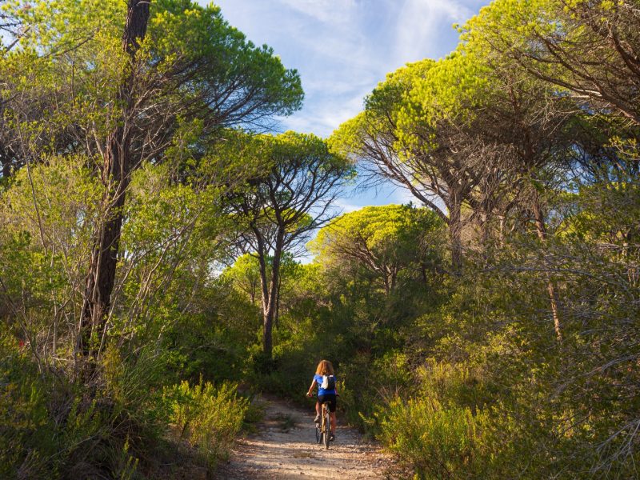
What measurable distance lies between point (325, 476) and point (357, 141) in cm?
1102

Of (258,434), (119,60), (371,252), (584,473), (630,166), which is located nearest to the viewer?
(584,473)

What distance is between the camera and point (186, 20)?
11.6 meters

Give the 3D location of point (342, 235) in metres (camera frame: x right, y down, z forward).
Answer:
(1.04, -0.21, 21.20)

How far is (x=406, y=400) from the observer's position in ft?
29.5

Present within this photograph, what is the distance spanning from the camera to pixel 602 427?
9.61 ft

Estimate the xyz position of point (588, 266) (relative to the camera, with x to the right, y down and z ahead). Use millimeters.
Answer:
(1873, 187, 3127)

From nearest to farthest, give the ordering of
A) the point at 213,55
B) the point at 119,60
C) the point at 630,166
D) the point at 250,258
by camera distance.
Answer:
the point at 630,166 < the point at 119,60 < the point at 213,55 < the point at 250,258

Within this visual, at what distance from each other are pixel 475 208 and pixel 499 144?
1683 millimetres

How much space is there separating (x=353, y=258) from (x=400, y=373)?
412 inches

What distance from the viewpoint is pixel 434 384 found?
350 inches

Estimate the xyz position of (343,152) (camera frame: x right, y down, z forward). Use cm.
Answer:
(82, -305, 1562)

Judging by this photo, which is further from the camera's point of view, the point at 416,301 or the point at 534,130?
the point at 416,301

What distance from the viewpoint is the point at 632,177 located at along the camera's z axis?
4.07 m

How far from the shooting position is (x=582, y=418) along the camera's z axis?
3.32 metres

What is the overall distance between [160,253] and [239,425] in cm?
362

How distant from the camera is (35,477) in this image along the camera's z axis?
3.14 metres

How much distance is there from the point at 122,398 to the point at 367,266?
16.6 metres

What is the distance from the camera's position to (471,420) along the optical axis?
19.4ft

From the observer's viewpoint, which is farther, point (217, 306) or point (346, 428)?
point (217, 306)

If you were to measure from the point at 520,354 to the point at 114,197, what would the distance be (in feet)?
15.4

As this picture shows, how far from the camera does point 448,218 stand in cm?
1362

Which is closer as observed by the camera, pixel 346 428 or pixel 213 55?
pixel 346 428
